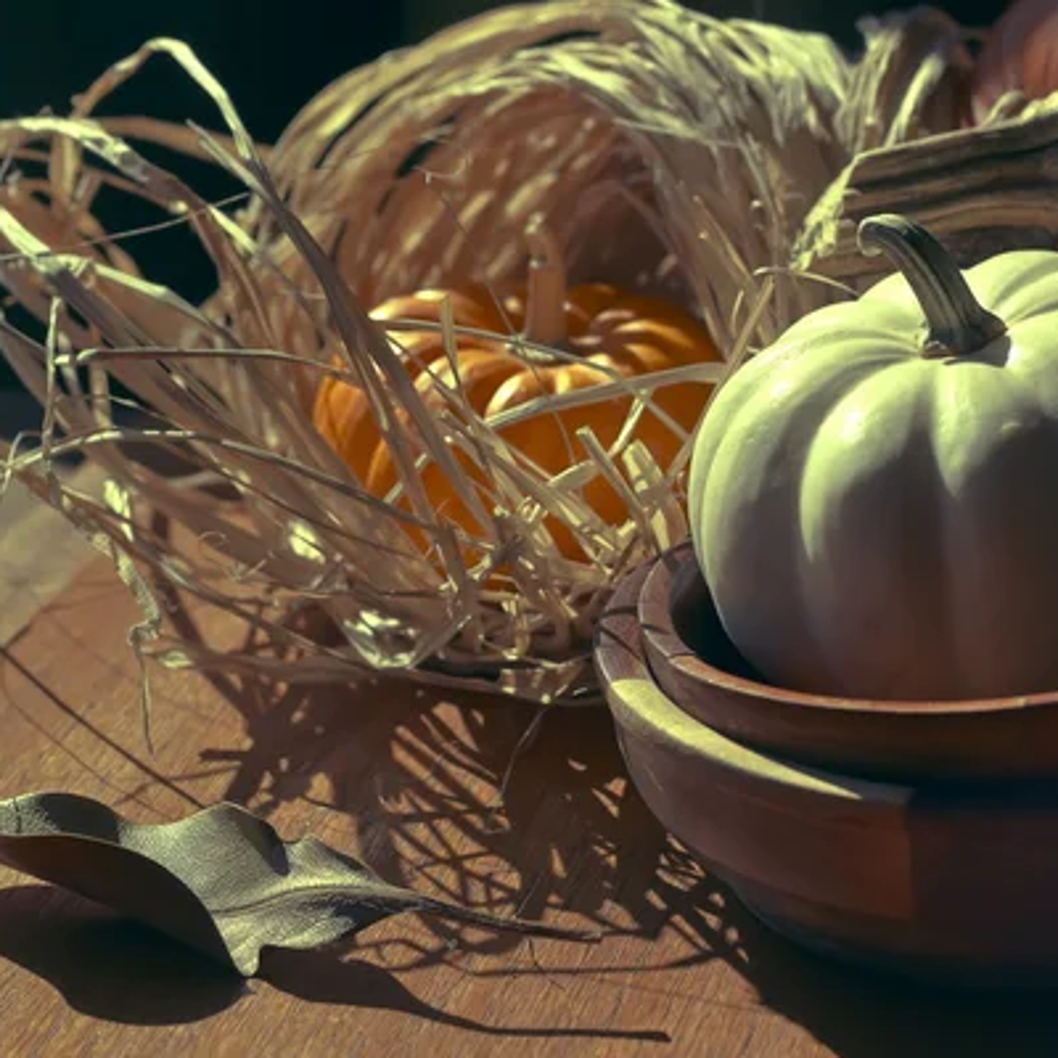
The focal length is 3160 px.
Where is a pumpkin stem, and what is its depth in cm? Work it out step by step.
Location: (932, 286)
Edge pixels: (876, 215), (979, 347)
Span in pixels = sqrt((979 - 876)^2 + (347 - 215)^2) = 167 px
Actual span: about 2.5 cm
Depth = focal length * actual span / span in pixels = 3160 * 2.5 / 167 = 47.3 cm
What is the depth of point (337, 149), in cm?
66.9
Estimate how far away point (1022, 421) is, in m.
0.45
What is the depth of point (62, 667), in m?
0.60
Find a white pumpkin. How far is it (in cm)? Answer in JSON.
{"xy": [982, 482], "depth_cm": 45.1}
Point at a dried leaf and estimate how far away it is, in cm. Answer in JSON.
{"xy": [189, 871], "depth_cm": 49.9}
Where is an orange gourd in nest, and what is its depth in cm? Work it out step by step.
Location: (530, 376)
Edge pixels: (313, 413), (715, 350)
Span in pixels = sqrt((715 - 313)^2 + (413 - 350)^2) = 407 px
Actual span: about 8.2 cm
Depth = focal length * actual span / span in pixels = 3160 * 8.2 / 407 = 63.7 cm
